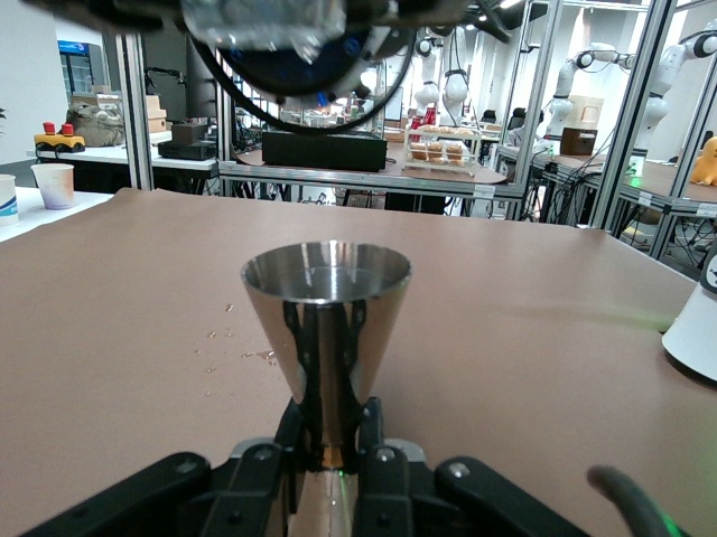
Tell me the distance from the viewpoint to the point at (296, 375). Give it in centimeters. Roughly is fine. Approximately 11 centimeters
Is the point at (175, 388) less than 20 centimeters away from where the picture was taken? No
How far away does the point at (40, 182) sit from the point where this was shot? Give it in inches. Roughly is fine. Approximately 36 inches
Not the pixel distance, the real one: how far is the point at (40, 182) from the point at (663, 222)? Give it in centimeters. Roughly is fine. Approximately 211 centimeters
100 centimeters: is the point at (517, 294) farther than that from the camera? No
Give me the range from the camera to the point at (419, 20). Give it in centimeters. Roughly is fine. Approximately 22 centimeters
